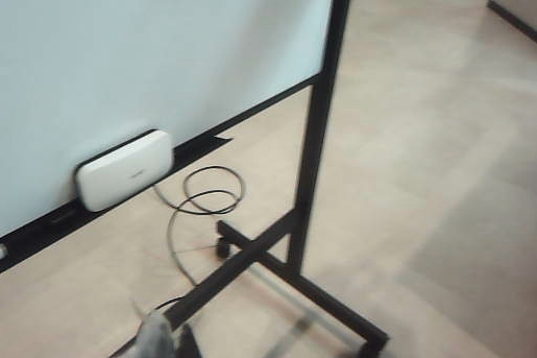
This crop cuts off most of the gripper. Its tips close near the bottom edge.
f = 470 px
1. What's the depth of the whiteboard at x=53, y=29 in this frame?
The camera sees the whiteboard at a depth of 45.1 cm.
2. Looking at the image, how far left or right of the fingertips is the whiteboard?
Compared with the fingertips, the whiteboard sits off to the side by 15.1 cm to the left.
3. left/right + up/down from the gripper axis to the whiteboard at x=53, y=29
In the gripper's frame, pointing the fingers straight at the whiteboard at x=53, y=29 calls for a shift of 15.1 cm to the left and 3.8 cm down.
